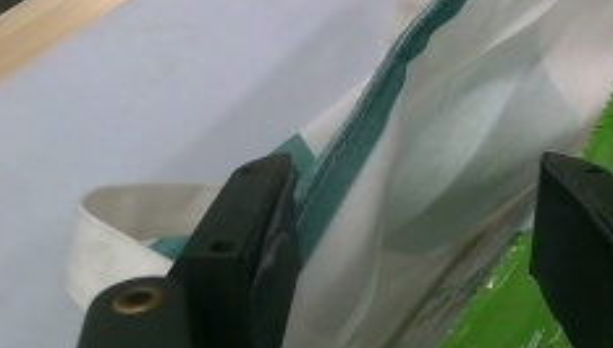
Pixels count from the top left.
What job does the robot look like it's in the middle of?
It seems to be handling a fabric tote bag, perhaps to pack or unpack it.
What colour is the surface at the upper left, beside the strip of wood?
Pale bluish grey
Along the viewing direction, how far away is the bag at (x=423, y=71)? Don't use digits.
Six inches.
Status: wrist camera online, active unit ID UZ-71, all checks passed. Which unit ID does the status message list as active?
The active unit ID is UZ-71.
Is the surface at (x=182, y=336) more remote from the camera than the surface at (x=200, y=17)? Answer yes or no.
No.
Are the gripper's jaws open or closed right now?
Open
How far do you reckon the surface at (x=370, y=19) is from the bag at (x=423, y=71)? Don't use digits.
Eight inches.
